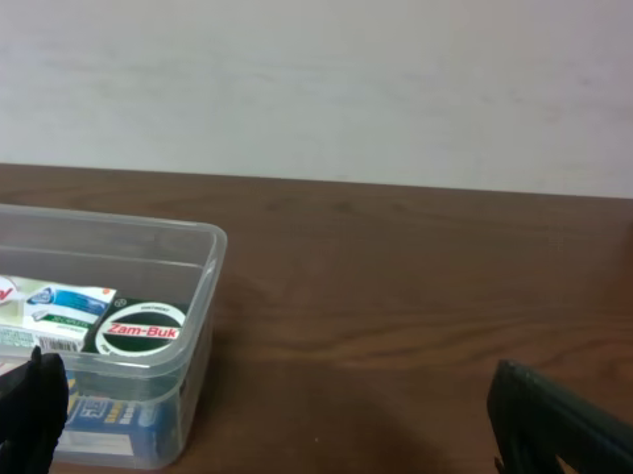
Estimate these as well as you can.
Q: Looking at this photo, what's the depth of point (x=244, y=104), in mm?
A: 559 millimetres
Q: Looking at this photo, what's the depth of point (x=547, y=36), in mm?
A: 545 millimetres
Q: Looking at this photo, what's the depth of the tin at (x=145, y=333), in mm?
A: 260 millimetres
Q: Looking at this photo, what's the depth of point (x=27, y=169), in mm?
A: 562 millimetres
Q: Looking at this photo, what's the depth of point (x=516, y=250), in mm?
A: 506 millimetres
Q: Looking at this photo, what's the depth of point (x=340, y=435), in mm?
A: 277 millimetres
